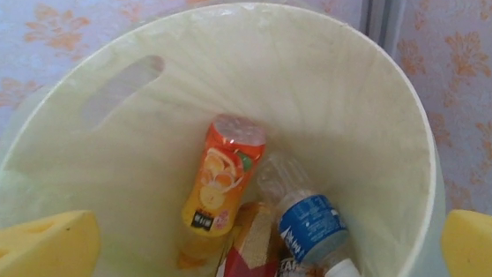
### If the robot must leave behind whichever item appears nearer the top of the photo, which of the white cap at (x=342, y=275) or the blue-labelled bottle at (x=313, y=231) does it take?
The white cap.

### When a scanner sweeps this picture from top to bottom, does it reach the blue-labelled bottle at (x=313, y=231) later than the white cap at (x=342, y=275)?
No.

